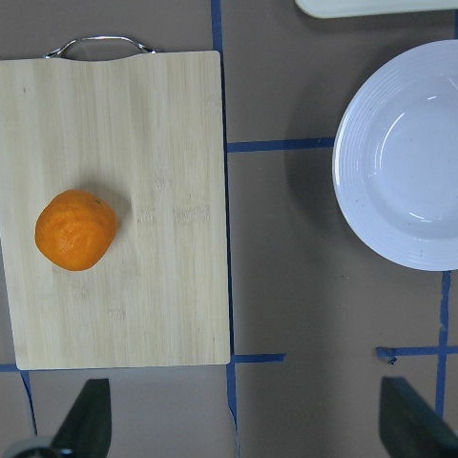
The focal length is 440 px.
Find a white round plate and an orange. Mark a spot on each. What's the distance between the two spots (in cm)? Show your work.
White round plate: pixel (427, 153), depth ≈ 45.7 cm
Orange: pixel (76, 230), depth ≈ 40.9 cm
Difference across the image ≈ 35.8 cm
Depth difference = 45.7 - 40.9 = 4.8 cm
Straight-line distance = √(difference across the image² + depth difference²) = √(35.8² + 4.8²) = 36.1 cm
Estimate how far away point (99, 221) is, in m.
0.419
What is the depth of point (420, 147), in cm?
45.6
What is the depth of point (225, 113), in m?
0.456
